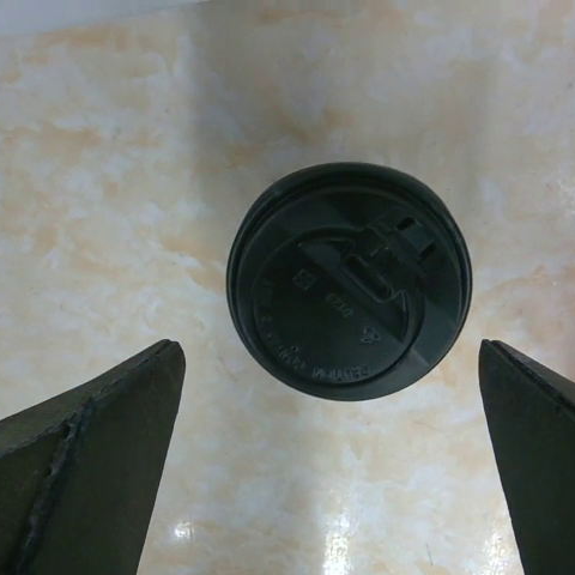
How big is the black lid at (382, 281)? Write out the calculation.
True size ≈ 8.9 cm
Opposite edges: (228, 281), (471, 281)
Apparent size = 471 - 228 = 243 px
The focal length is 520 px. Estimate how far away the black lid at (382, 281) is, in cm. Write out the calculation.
Depth = focal length × true size / apparent size = 520 × 8.9 / 243 = 19.0 cm
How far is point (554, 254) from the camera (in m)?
0.291
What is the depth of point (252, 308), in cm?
18.2
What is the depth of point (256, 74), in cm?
26.9
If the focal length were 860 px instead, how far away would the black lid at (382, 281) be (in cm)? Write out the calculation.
Depth = focal length × true size / apparent size = 860 × 8.9 / 243 = 31.5 cm
